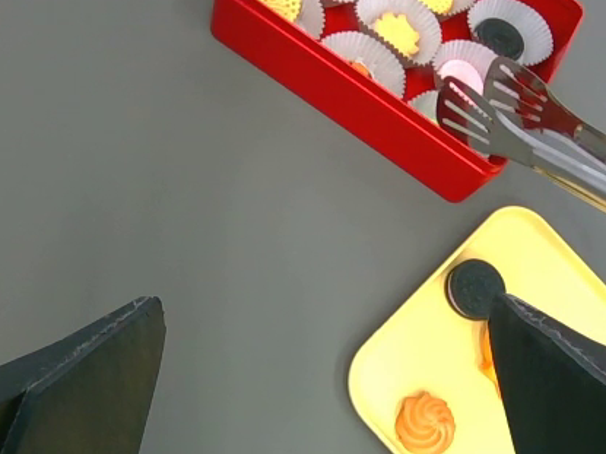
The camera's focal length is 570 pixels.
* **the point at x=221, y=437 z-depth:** 355 mm.
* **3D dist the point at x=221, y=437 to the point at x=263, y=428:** 27 mm.
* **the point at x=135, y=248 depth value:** 381 mm.
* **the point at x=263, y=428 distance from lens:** 362 mm.
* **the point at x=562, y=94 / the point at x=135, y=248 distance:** 403 mm.
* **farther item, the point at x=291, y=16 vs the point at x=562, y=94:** The point at x=562, y=94.
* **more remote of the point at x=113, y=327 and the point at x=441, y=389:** The point at x=441, y=389.
